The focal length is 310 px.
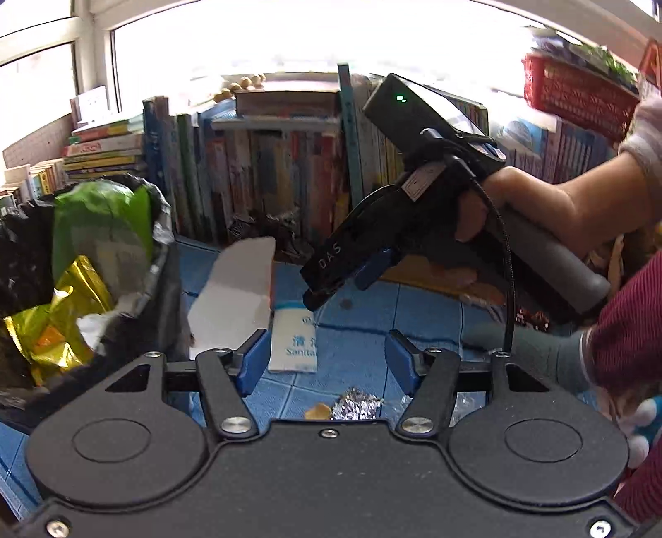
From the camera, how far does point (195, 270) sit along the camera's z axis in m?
0.504

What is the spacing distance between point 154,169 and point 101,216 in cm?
24.0

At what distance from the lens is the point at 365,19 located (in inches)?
19.62

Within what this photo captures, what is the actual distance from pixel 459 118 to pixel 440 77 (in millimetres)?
470

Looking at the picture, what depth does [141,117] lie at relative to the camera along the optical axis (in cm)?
44.4

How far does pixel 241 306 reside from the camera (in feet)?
1.409

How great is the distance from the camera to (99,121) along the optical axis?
18.53 inches

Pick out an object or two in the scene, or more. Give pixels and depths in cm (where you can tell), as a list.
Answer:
- white cardboard box [231,298]: 43.8 cm
- green wrapper [99,219]: 26.4 cm
- small orange scrap [317,410]: 31.4 cm
- gold wrapper [54,323]
- blue mat [372,314]: 45.2 cm
- red basket [575,99]

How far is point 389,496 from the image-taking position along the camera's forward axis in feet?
0.133

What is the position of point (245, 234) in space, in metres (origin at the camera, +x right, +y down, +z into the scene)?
(-0.151, -0.046, 0.528)

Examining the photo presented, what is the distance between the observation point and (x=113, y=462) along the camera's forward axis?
0.039 m

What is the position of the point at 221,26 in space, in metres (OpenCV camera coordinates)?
(-0.259, -0.555, 0.542)

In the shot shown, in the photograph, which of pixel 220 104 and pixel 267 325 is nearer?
pixel 267 325

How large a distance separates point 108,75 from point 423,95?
0.902m

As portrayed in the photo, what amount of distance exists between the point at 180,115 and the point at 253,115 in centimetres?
12.7

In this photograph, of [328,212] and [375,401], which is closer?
[375,401]

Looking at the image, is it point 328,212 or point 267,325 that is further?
point 328,212

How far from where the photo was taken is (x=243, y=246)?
1.438 ft
